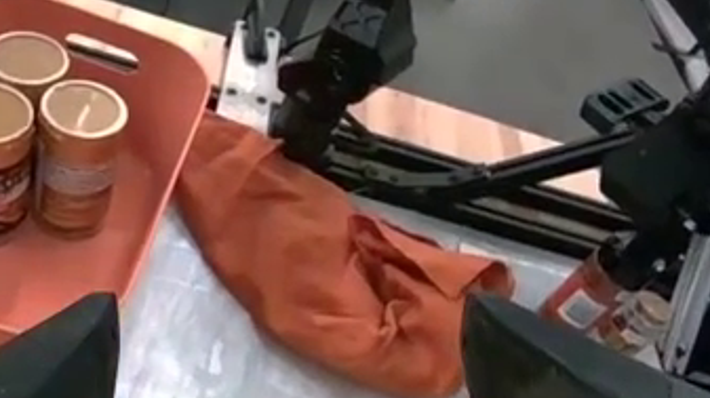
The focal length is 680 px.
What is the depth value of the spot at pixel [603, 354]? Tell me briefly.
About 8.7 centimetres.
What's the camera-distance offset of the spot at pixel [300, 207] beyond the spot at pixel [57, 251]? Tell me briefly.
Just about 9.0 centimetres.
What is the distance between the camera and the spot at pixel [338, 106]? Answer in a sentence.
The depth is 60.0 centimetres.
